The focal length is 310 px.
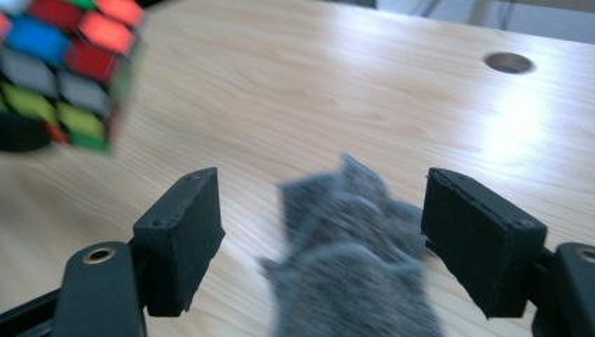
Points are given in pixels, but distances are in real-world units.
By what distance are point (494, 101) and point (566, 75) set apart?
0.320ft

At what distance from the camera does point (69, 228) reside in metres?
0.228

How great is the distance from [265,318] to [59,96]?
153 mm

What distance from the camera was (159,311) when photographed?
0.232 feet

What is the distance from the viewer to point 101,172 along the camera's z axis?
0.876ft

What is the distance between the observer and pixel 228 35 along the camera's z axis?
1.449ft

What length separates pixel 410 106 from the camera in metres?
0.301

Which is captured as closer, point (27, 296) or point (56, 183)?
point (27, 296)

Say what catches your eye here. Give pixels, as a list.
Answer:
- grey cloth [351,260]

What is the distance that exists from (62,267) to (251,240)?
130 millimetres

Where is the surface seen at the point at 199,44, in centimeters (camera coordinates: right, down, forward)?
(-13.6, -17.5, 42.9)

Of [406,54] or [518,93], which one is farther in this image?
[406,54]

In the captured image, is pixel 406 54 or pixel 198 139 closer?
pixel 198 139

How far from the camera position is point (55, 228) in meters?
0.229

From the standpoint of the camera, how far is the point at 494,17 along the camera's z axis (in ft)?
4.242

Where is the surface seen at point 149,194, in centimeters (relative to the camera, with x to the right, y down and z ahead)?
(-11.9, 2.1, 24.5)

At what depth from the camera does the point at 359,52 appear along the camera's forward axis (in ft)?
1.248
